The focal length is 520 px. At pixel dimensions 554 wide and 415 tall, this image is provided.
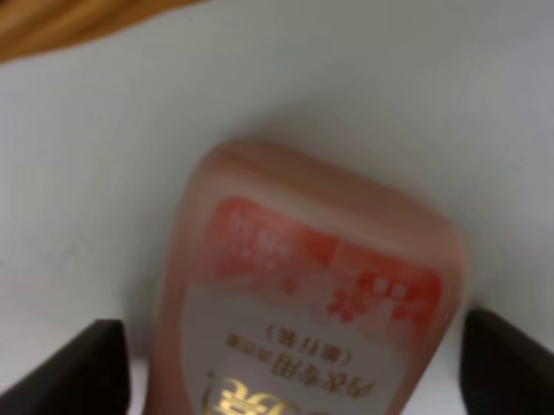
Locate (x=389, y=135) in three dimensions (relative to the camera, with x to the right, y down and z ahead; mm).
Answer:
(26, -18, 122)

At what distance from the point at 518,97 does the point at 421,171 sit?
26 mm

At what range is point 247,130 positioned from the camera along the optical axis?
12.4 centimetres

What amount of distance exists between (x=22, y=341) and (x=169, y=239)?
5.0 centimetres

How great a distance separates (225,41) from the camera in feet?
0.393

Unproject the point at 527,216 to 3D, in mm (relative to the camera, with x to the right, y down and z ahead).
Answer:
(59, 1, 123)

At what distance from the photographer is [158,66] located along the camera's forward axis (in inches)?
4.81

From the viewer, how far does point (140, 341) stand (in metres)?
0.137

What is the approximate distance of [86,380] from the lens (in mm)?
115

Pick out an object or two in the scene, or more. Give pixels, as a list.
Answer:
- tube (312, 285)

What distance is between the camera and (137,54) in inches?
4.80

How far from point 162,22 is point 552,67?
88 mm

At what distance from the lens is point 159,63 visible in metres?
0.122

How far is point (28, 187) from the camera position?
131mm

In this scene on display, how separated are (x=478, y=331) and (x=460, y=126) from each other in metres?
0.047
